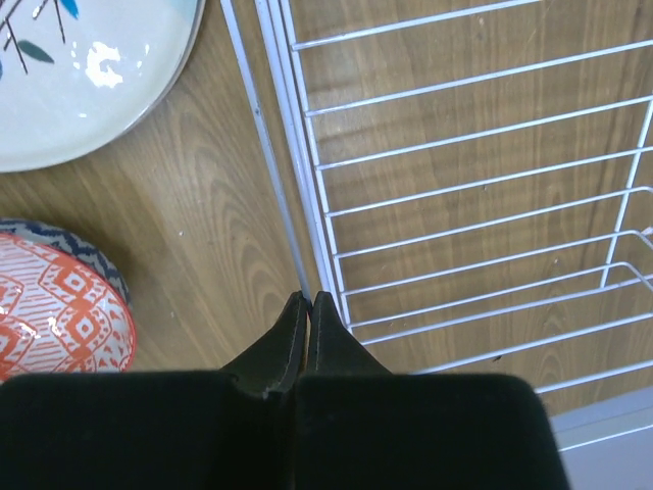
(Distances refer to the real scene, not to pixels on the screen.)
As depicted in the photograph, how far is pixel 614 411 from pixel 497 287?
0.274 meters

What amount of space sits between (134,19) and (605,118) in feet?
0.886

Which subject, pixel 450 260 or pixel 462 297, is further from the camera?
pixel 462 297

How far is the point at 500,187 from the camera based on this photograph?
0.866 ft

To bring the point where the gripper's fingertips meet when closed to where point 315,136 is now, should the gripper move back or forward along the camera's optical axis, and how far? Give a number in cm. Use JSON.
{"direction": "forward", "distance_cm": 7.6}

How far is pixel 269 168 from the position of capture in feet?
0.742

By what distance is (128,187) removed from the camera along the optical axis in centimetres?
22.4

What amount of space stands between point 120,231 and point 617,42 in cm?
30.7

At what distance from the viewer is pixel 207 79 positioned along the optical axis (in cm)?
20.1

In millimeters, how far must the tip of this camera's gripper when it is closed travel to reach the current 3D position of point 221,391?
111

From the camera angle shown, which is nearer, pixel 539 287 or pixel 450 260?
pixel 450 260

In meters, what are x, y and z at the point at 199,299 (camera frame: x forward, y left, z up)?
(0.273, 0.089, -0.036)

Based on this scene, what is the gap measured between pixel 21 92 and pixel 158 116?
5.7 cm

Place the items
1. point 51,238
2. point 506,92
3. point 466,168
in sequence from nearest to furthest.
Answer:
point 51,238, point 506,92, point 466,168

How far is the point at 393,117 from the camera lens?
227 millimetres

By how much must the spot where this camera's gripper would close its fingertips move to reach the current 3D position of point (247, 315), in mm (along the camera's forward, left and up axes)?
(138, 53, -30)

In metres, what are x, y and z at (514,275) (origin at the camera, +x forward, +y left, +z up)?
(0.308, -0.143, -0.022)

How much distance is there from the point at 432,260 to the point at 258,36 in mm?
182

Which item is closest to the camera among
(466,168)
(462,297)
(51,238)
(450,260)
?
(51,238)

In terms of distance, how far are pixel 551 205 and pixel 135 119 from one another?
26.5 centimetres

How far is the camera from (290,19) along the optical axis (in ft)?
0.628

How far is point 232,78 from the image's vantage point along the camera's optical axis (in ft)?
0.664

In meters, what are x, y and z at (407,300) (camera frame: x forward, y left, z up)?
(0.304, -0.059, -0.041)

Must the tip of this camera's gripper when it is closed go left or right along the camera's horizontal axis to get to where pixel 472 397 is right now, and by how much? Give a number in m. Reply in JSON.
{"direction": "right", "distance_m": 0.018}

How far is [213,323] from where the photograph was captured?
285 mm

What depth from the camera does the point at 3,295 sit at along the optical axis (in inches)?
9.19

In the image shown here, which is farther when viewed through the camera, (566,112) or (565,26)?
(566,112)
